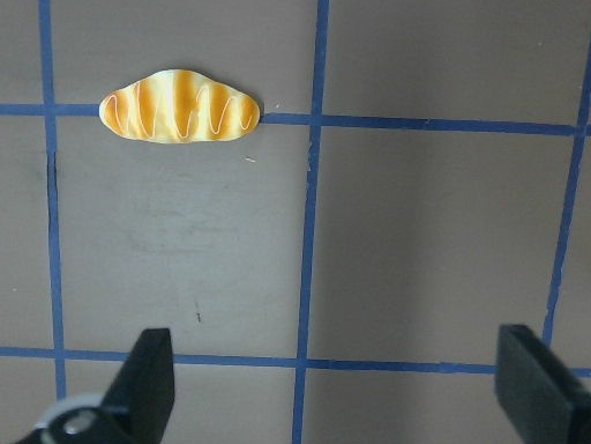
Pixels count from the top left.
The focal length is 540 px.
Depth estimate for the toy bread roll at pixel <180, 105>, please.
43.8cm
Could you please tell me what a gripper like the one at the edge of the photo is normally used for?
It is normally used for grasping and moving objects.
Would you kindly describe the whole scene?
The view looks down on a grey surface divided by blue lines into large rectangles. A single striped item that looks like a bread roll rests on one of the lines towards the upper left. Two dark gripper fingers reach in from the bottom left and bottom right.
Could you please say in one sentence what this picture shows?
A bread-shaped item with orange and cream stripes lies on a grey surface marked with a grid of blue lines, with dark gripper fingers at the lower edge.
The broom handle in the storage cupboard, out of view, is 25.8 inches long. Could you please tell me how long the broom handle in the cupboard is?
25.8 inches
